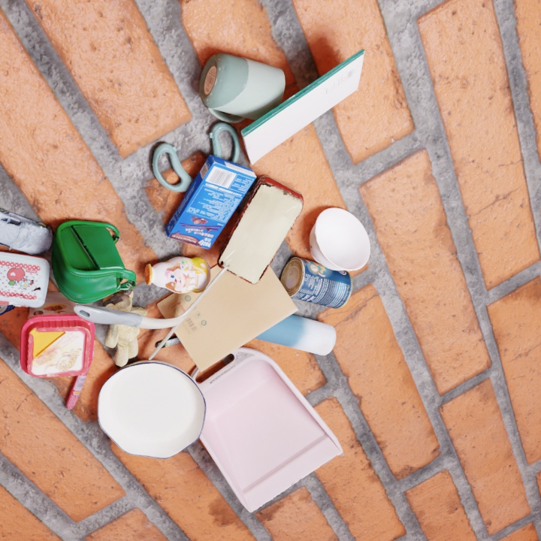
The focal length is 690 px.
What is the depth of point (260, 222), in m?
1.111
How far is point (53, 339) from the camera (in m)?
1.077
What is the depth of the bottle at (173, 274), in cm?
117.8
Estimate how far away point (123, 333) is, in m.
1.181
